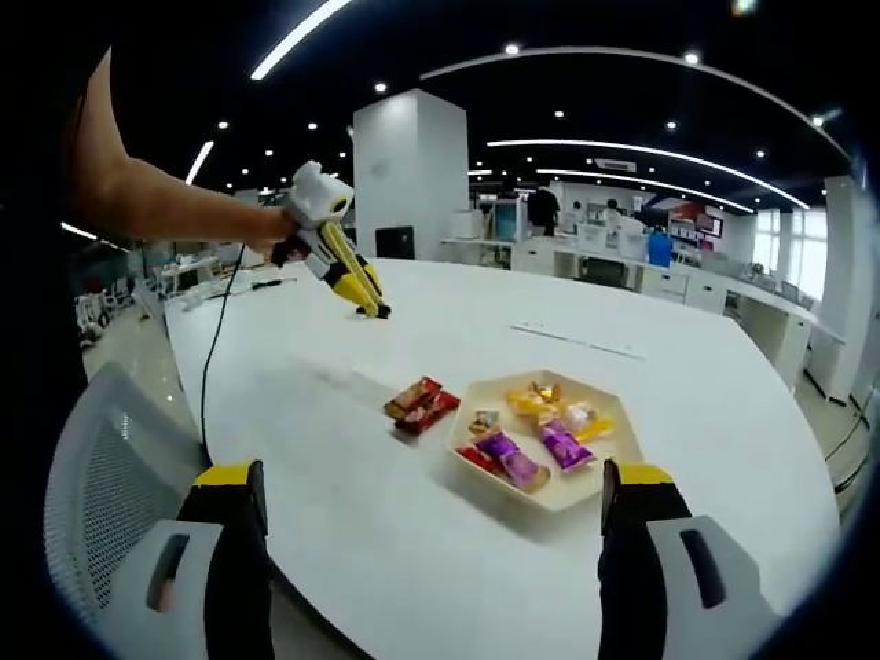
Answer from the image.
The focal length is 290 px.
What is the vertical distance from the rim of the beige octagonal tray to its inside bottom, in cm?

roughly 2.7cm

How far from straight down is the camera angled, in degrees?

roughly 68°

